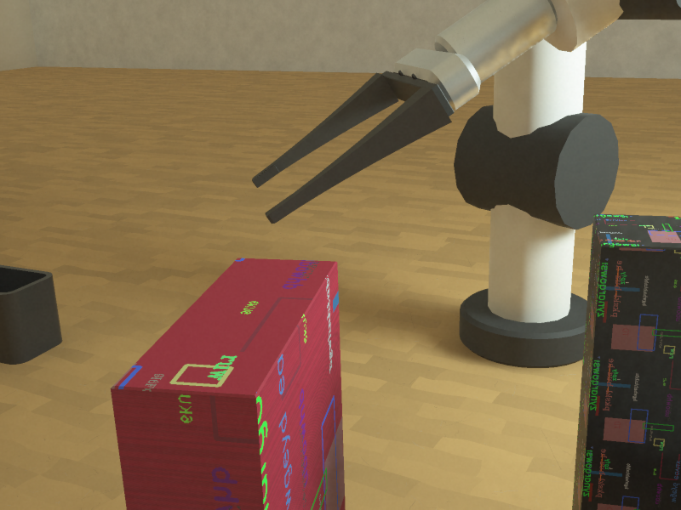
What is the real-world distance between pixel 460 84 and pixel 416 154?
48.39 inches

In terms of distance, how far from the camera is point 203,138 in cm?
197.1

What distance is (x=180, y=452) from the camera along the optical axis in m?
0.293

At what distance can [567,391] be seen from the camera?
0.685m

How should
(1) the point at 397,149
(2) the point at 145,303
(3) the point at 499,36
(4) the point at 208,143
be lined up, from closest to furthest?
(1) the point at 397,149 < (3) the point at 499,36 < (2) the point at 145,303 < (4) the point at 208,143

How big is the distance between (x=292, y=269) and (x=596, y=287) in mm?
156

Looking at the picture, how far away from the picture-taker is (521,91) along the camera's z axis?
26.77 inches

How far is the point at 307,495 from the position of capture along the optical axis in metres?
0.366

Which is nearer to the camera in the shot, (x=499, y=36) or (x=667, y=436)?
(x=667, y=436)

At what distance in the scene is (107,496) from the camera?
55.9 cm

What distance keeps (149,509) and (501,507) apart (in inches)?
11.89

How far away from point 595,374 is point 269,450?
196mm

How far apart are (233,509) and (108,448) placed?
357 mm

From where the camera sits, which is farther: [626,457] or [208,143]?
[208,143]

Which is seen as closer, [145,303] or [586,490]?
[586,490]

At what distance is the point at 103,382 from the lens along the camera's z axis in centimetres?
72.6

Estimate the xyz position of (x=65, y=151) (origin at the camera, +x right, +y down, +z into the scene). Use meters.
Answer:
(-0.639, -0.240, 1.849)

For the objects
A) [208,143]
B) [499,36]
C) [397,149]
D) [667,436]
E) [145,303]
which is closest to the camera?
[667,436]

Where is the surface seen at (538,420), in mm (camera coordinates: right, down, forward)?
(159, 133, 641)

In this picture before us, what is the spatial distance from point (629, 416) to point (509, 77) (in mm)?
358

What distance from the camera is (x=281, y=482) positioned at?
318 mm

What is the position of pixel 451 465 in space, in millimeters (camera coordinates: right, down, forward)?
(81, 155, 584)

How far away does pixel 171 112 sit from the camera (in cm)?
242.8
